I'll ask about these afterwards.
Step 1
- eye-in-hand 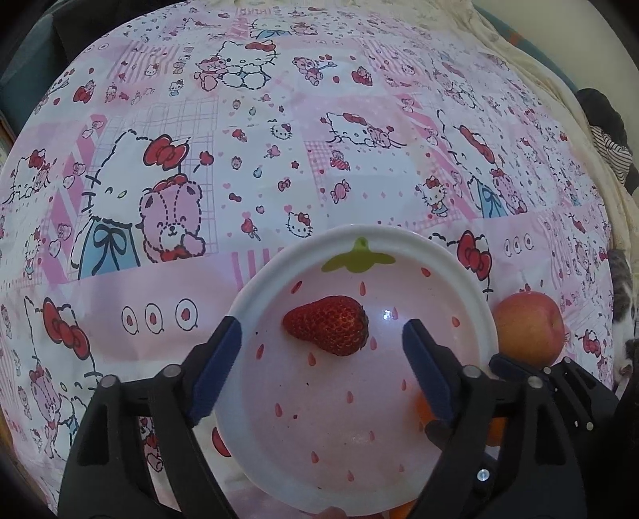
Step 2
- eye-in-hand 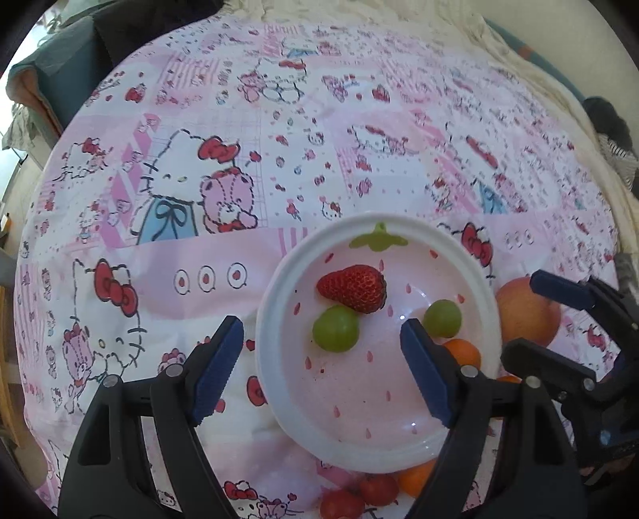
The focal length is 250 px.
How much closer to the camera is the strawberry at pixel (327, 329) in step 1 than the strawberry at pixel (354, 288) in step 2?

3.6 cm

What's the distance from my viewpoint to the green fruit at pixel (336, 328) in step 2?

15.5 cm

